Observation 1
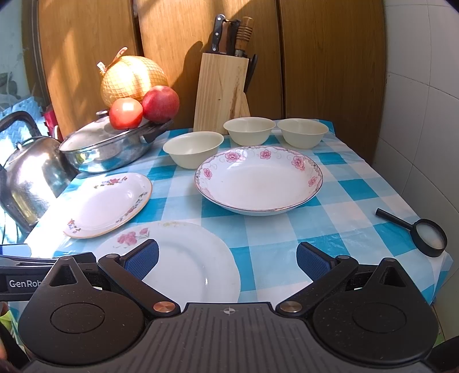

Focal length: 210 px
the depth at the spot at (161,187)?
0.347m
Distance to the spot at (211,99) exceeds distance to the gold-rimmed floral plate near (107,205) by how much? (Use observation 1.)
0.169m
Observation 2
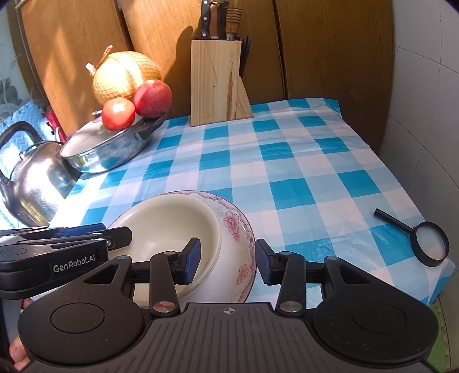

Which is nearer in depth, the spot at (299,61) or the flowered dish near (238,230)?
The flowered dish near (238,230)
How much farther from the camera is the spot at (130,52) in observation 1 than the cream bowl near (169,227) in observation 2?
0.246m
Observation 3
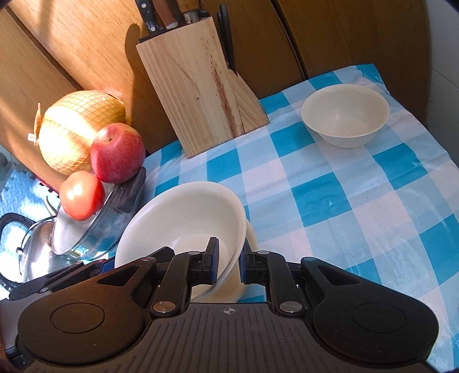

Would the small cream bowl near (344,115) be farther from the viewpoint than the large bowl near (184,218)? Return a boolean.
True
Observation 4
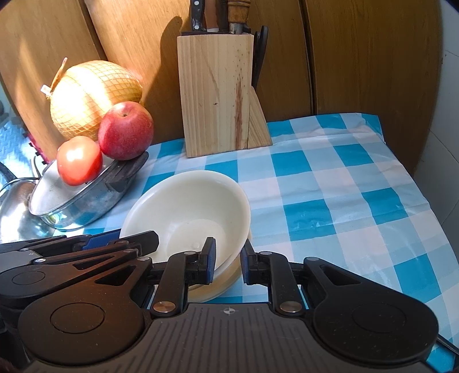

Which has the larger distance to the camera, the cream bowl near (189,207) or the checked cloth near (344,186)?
The checked cloth
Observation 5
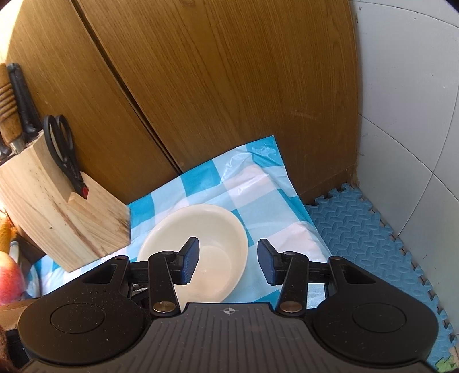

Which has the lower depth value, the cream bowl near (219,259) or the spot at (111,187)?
The cream bowl near (219,259)
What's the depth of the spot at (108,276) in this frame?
0.075m
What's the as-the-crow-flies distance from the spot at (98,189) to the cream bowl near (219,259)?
0.203m
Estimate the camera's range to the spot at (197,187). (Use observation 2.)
0.333m
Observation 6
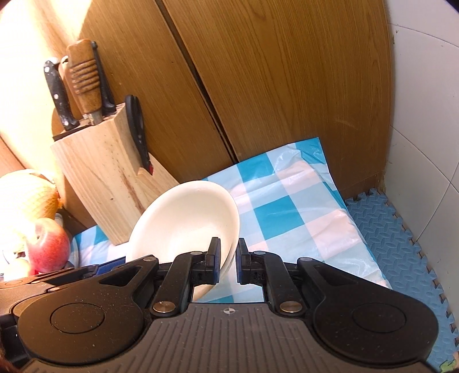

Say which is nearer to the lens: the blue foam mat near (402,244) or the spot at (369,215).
The blue foam mat near (402,244)
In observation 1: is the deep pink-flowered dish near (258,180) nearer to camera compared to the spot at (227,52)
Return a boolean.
True
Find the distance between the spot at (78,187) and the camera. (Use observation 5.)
0.223m
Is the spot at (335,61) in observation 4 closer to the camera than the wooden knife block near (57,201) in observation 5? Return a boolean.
False
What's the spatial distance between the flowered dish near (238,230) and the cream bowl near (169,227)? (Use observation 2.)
0.072m
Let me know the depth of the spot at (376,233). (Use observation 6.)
0.459m
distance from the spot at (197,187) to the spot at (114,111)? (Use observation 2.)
0.214m
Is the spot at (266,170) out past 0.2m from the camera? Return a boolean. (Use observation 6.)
True
